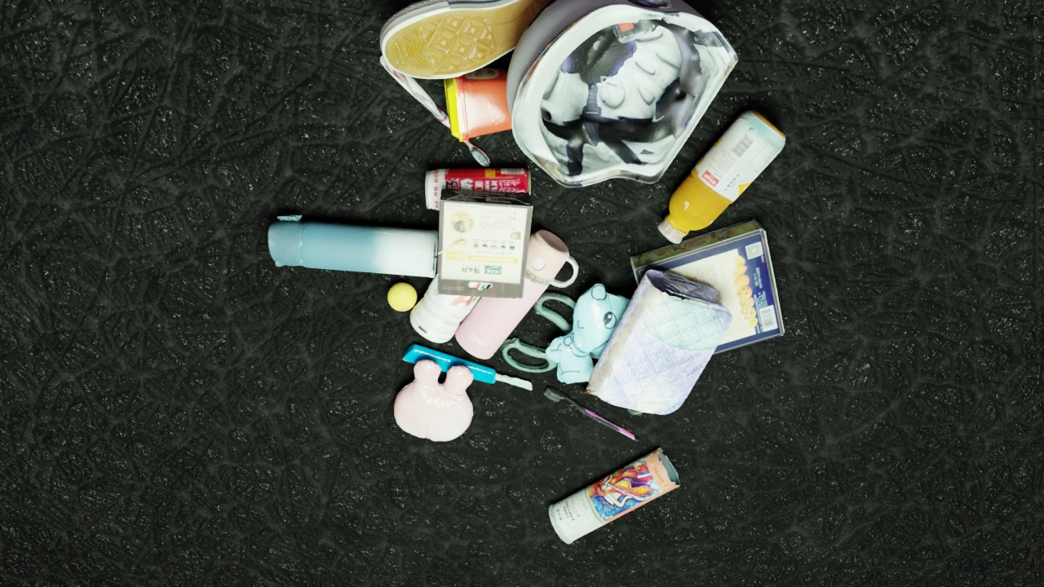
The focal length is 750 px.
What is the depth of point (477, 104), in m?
0.847
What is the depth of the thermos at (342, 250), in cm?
99.2
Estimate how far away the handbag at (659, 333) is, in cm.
102.2
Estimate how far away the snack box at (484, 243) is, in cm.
94.0
